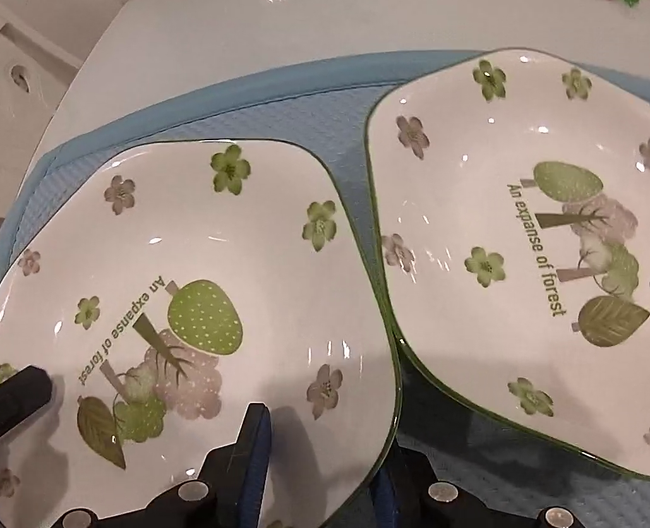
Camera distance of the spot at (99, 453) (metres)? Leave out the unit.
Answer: 0.125
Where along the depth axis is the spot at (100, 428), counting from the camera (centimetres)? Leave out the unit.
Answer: 13.1
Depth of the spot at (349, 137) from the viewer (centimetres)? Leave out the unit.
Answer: 18.6
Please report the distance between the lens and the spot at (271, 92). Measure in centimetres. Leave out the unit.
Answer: 21.3
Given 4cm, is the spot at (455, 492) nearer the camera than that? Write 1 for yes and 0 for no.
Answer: 0
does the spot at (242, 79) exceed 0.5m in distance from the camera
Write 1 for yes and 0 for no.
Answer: 0
